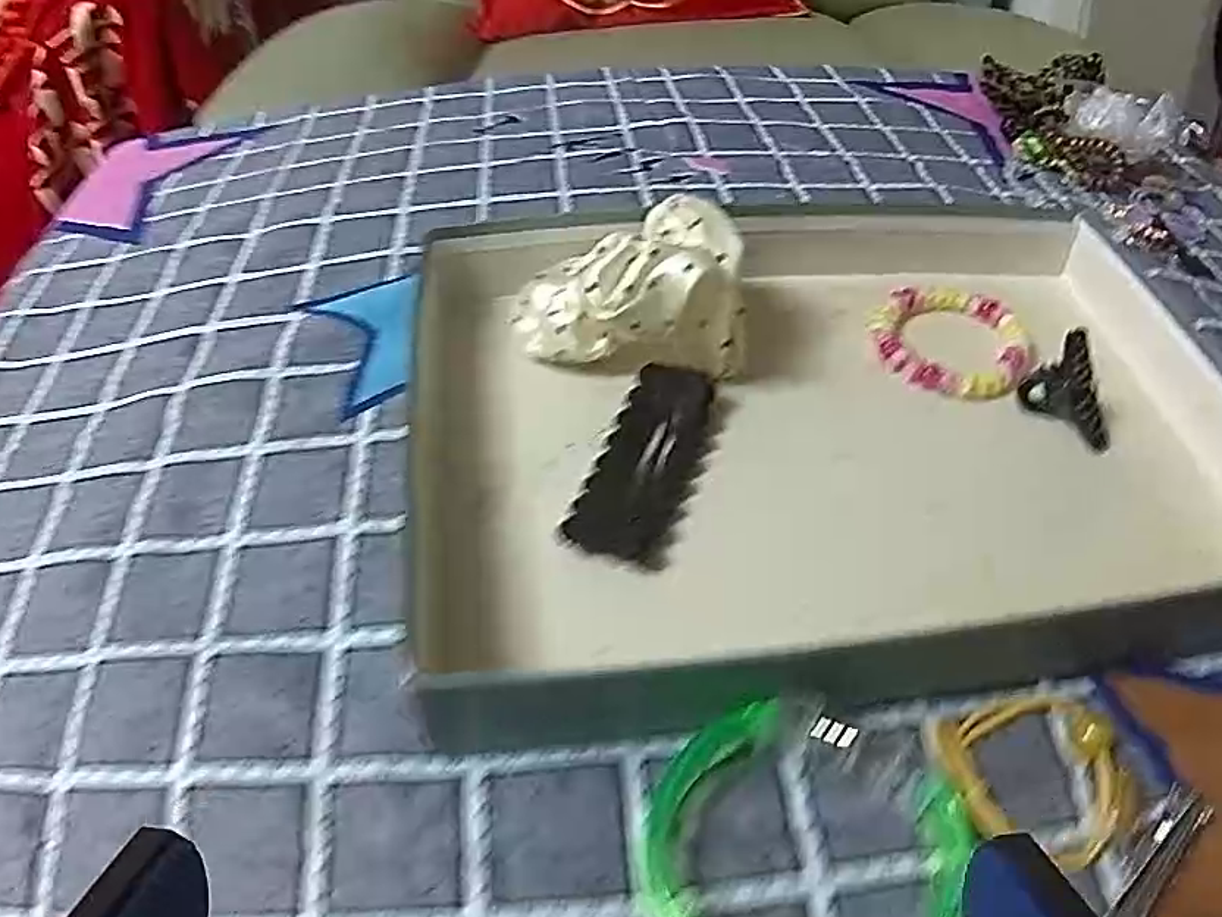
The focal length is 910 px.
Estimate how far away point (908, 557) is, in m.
0.26
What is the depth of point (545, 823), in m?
0.21
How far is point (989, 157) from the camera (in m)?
0.45
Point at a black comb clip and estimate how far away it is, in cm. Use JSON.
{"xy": [630, 503], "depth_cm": 26.4}
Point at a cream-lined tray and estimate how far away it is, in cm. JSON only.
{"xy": [876, 535], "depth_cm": 26.2}
